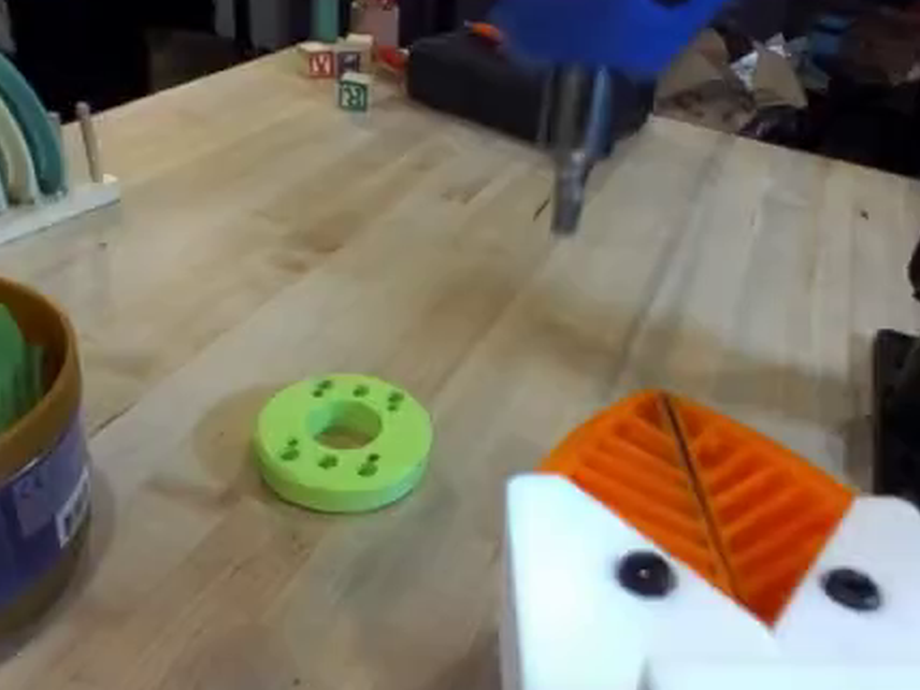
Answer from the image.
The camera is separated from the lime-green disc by 16.3 in.
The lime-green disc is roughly 3.3 in across.
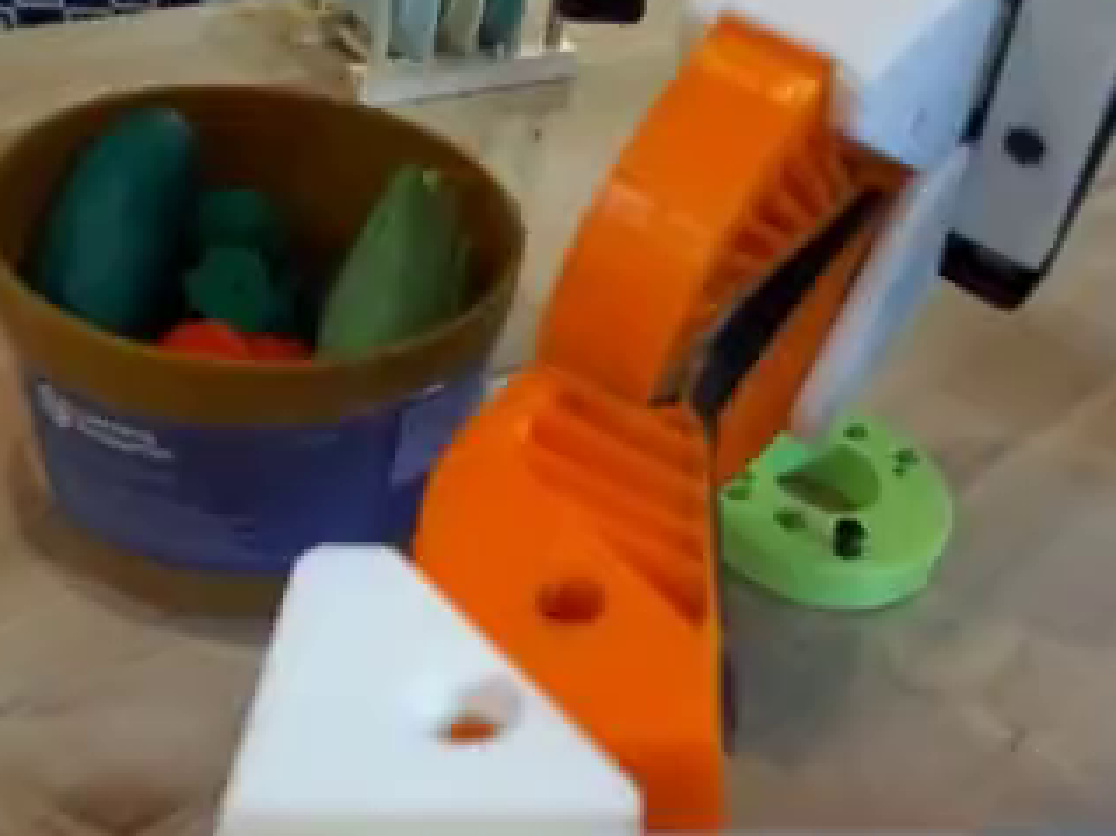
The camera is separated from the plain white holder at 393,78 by 23.7 in.
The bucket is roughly 4.4 in across.
